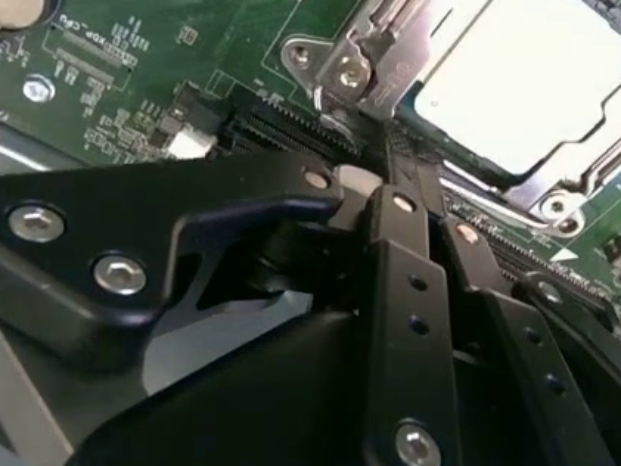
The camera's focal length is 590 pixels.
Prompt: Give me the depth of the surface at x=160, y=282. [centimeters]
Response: 7.5 cm

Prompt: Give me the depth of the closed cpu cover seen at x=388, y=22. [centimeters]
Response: 13.2 cm

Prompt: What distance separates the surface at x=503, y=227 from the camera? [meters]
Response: 0.173 m

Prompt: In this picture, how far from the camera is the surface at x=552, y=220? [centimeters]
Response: 16.4 cm

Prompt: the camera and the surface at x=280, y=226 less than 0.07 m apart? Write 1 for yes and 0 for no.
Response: 0

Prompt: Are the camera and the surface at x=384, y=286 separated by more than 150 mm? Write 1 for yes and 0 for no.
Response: 0

